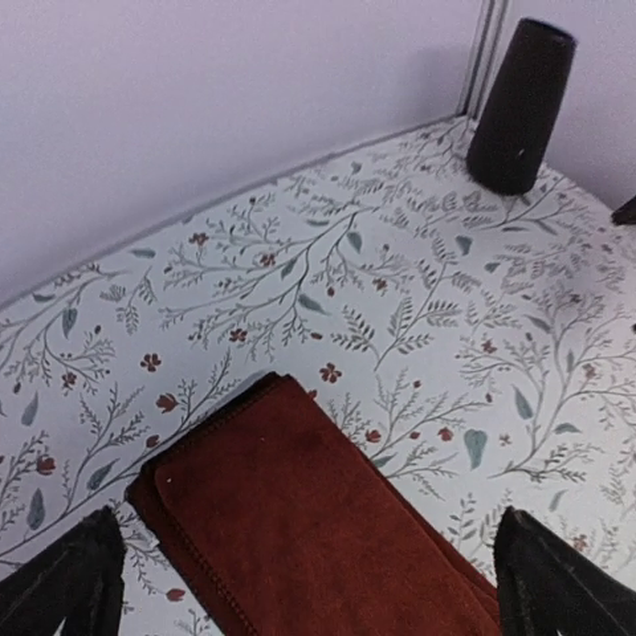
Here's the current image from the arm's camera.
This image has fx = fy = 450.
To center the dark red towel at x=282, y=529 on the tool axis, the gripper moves 16 mm to the left and 144 mm down.
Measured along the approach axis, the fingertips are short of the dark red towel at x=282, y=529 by 111 mm.
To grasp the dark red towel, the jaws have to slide left.
